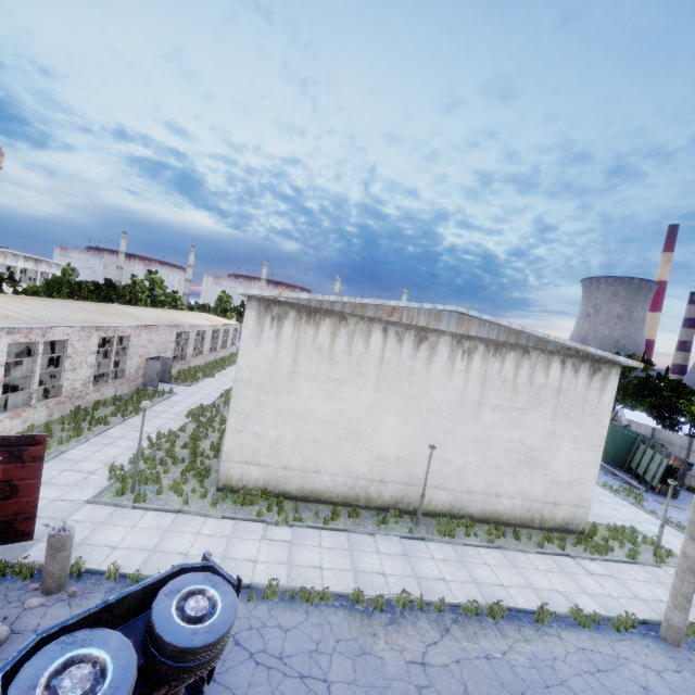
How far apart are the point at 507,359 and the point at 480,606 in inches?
354

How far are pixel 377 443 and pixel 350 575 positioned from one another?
504cm

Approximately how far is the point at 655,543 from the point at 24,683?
21959 millimetres

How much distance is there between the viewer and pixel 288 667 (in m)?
7.45

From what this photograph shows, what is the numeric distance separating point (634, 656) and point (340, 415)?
35.9 feet

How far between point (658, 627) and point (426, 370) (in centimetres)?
1061

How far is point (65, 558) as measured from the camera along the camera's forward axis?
8242 mm

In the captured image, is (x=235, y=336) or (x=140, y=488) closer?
(x=140, y=488)

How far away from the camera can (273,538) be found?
38.0 feet

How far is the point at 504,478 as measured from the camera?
49.9ft

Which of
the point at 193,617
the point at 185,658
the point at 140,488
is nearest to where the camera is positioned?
the point at 185,658

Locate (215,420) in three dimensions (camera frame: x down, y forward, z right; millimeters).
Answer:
(4690, 22234, -8442)

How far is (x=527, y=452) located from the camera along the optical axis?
15.2 metres

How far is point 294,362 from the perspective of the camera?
13938 millimetres

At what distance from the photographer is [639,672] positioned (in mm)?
8906

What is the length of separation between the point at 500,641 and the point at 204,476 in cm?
1154

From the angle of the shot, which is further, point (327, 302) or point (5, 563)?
point (327, 302)

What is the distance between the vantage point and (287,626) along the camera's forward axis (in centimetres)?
845

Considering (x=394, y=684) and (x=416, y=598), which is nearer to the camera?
(x=394, y=684)

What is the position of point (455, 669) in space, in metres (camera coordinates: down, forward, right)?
(7.49, 8.09, 2.51)

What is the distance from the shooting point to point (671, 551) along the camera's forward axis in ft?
50.7

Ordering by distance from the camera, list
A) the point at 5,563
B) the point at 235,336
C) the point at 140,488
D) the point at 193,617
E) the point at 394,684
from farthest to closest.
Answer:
1. the point at 235,336
2. the point at 140,488
3. the point at 5,563
4. the point at 394,684
5. the point at 193,617

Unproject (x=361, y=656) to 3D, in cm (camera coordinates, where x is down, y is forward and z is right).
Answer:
(711, 800, 31)
